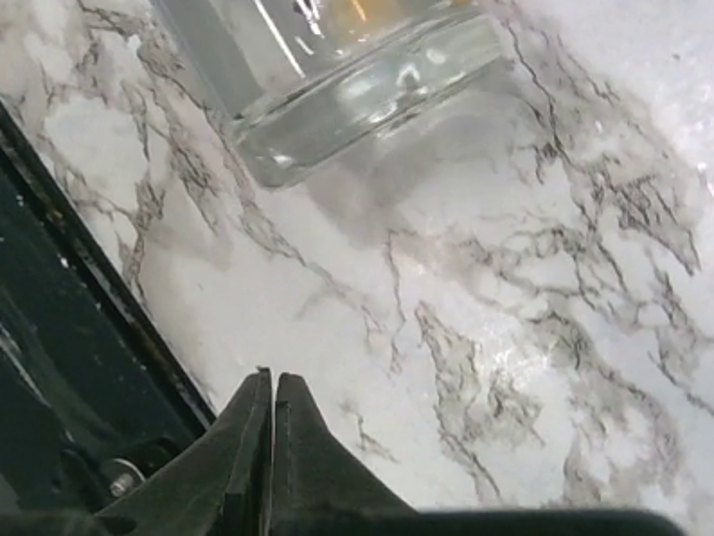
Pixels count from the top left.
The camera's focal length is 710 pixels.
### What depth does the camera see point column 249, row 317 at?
0.312m

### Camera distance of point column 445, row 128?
0.270m

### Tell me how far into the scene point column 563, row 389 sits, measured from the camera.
0.284m

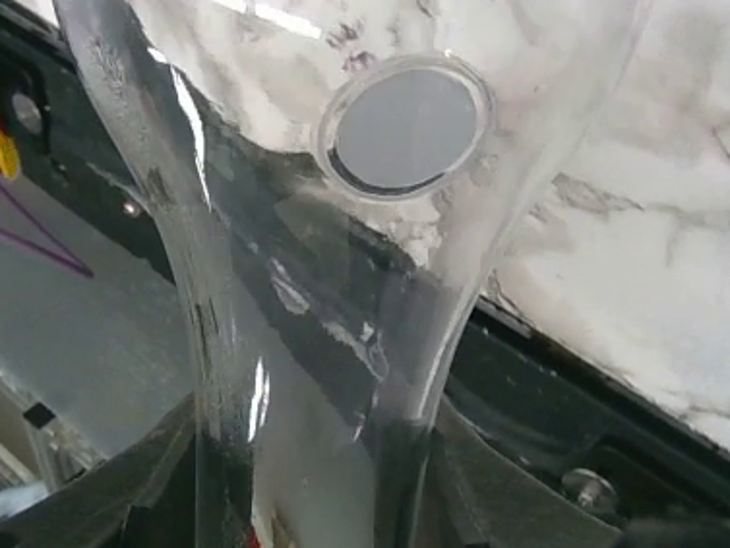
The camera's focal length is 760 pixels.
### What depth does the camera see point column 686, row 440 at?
0.321m

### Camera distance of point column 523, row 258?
0.326m

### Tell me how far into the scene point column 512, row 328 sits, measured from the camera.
0.352m

